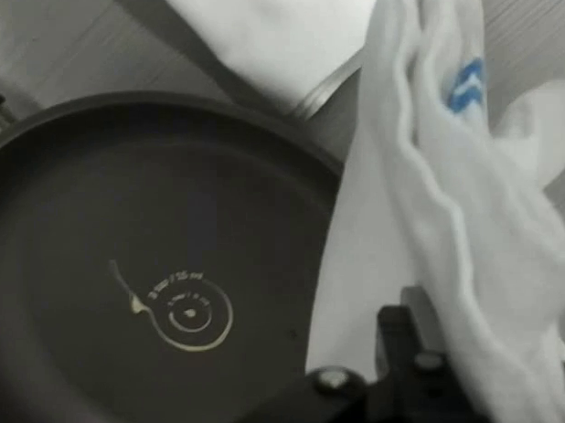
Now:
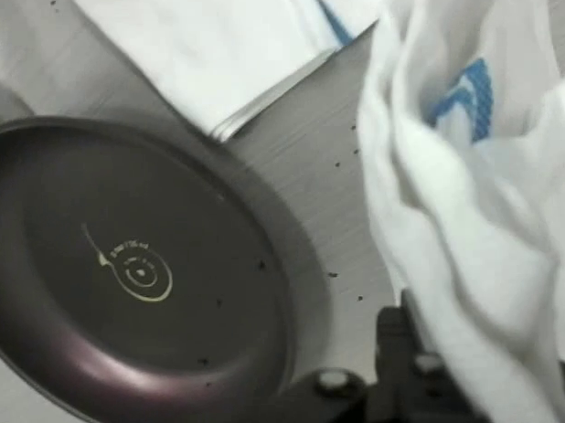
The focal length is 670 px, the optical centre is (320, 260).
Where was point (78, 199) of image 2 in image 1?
[103, 234]
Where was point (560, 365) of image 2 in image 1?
on the gripper
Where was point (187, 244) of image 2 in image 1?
[248, 271]
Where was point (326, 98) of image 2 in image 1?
hidden
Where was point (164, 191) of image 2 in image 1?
[221, 205]
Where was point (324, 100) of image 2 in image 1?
hidden
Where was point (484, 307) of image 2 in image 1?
moved
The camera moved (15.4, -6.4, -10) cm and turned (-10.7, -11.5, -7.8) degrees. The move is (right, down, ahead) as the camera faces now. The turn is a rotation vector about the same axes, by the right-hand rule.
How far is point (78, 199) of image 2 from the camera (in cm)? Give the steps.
In image 1: (103, 234)
Lens distortion: small
Corrected for the turn = (103, 234) rotated by (10.7, 11.5, 7.8) degrees = (254, 90)
Parallax in x = 254 - 78 = 176 px
Pixels from centre = 254 - 320 = -66 px
Depth = (focal length * move right - pixels from centre * move ahead) / parallax = (670 * 15.4 - (-66) * (-10)) / 176 = (10318 - 660) / 176 = 9658 / 176 = 54.9 cm
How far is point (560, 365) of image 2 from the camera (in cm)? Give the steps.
In image 1: it moves with the camera, so can't triangulate
Depth ≈ 13.1 cm
